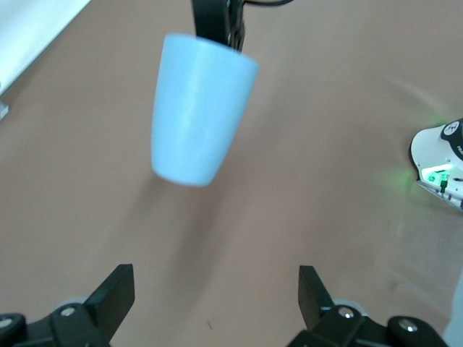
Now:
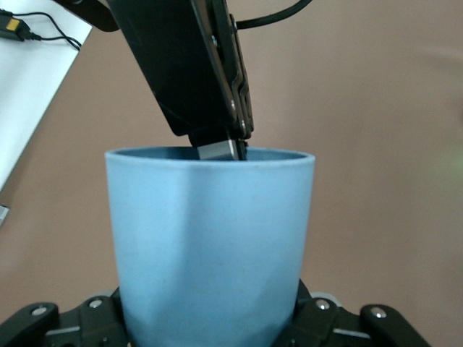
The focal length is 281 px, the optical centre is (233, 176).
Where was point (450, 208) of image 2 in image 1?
[368, 208]
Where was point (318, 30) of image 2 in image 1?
[316, 37]
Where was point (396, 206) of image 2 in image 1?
[329, 195]
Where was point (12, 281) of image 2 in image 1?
[0, 167]
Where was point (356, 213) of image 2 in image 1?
[297, 192]
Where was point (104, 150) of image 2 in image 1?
[106, 81]
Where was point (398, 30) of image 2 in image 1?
[378, 58]
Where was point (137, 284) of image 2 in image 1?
moved
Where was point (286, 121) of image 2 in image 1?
[266, 104]
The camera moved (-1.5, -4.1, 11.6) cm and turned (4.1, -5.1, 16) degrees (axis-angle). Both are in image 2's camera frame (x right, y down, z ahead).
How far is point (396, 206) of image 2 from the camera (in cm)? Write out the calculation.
Same point in image 1: (329, 195)
Lens distortion: small
With the camera's turn undone = (329, 195) rotated by (-4.1, 5.1, -16) degrees = (362, 184)
Disparity in x = 362 - 396 = -34 px
Pixels from centre = 362 - 233 = 129 px
Depth = (focal length * move right - pixels from centre * move ahead) / disparity = (281 * (-1.5) - 129 * 11.6) / (-34) = (-421.5 - 1496.4) / (-34) = -1917.9 / (-34) = 56.4 cm
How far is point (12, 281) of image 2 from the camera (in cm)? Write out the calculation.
Same point in image 1: (0, 167)
Lens distortion: small
With the camera's turn undone = (0, 167) rotated by (-4.1, 5.1, -16) degrees = (46, 244)
Disparity in y = 244 - 281 = -37 px
Pixels from centre = 244 - 176 = 68 px
Depth = (focal length * move down - pixels from centre * move ahead) / disparity = (281 * (-4.1) - 68 * 11.6) / (-37) = (-1152.1 - 788.8) / (-37) = -1940.9 / (-37) = 52.5 cm
